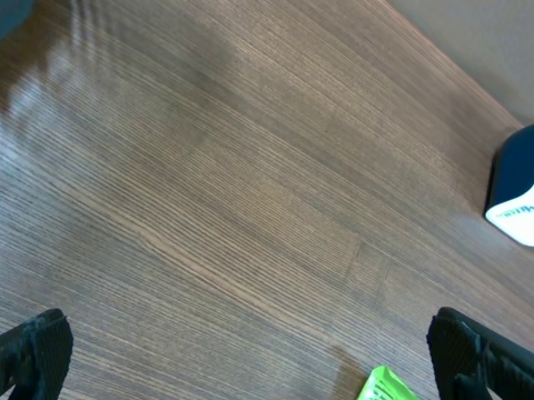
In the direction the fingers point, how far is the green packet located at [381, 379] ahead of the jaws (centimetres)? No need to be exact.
11
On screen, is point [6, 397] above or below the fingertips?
below
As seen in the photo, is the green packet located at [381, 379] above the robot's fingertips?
no
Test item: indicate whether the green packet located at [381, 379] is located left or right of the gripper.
right
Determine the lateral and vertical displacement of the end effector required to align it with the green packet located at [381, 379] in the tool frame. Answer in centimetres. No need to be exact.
right: 10, down: 17
